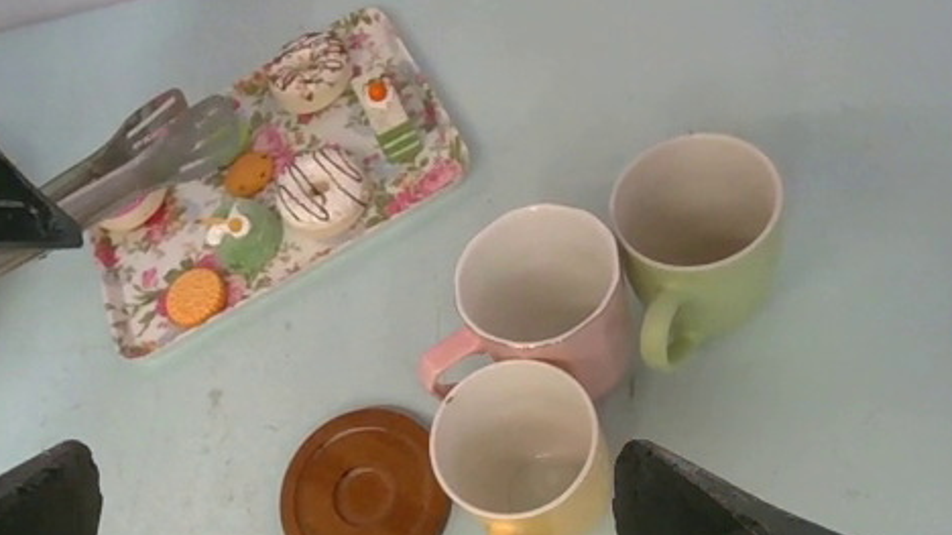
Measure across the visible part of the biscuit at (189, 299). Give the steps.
True size: about 5.1 cm
Opposite edges: (166, 314), (222, 279)
Size in pixels = sqrt((222 - 166)^2 + (314 - 279)^2) = 66 px
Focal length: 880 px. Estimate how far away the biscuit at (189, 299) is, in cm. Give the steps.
Depth = focal length * true size / size in pixels = 880 * 5.1 / 66 = 68.0 cm
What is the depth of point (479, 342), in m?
0.443
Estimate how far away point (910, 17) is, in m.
0.545
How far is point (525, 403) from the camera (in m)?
0.450
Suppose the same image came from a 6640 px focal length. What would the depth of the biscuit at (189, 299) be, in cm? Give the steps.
Depth = focal length * true size / size in pixels = 6640 * 5.1 / 66 = 513.1 cm
